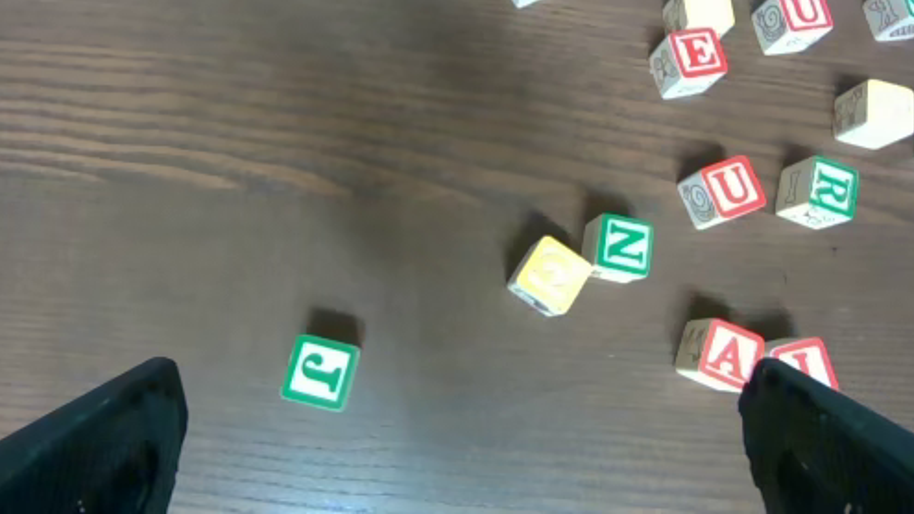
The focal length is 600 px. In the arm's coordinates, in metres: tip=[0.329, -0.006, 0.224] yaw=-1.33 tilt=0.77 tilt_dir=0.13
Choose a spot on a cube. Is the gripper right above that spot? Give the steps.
Cube: at (719, 352)
Spot straight below the gripper: (406, 378)
Gap right in the picture ≈ 0.157 m
Gap up in the picture ≈ 0.015 m
Picture right, in the arm's axes = (cos(yaw), sin(yaw)) = (cos(-1.33), sin(-1.33)) = (0.238, -0.971)
Picture up, in the arm's axes = (-sin(yaw), cos(yaw)) = (0.971, 0.238)
Move = gap right × picture right + gap up × picture up = 0.157 × (0.238, -0.971) + 0.015 × (0.971, 0.238) = (0.052, -0.149) m
New position = tip + move = (0.329, -0.006) + (0.052, -0.149) = (0.381, -0.155) m
Length of the move = √(0.052² + (-0.149)²) = 0.158 m
Lined up (within 0.02 m)? 0.158 ≥ 0.02, so no
